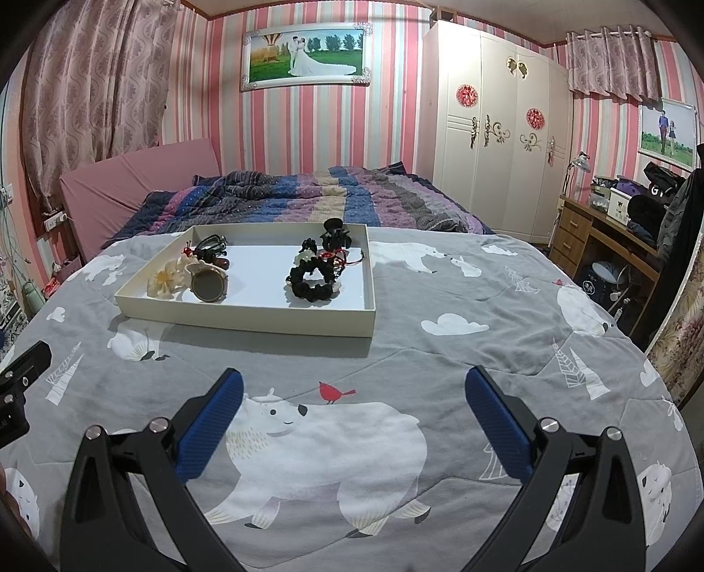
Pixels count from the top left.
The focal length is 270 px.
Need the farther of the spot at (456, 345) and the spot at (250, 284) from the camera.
the spot at (250, 284)

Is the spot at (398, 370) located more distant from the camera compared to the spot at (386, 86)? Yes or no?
no

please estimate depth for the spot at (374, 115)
237.6 cm

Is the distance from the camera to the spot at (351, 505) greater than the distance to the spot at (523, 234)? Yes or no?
no

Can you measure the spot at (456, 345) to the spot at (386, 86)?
289.2 cm

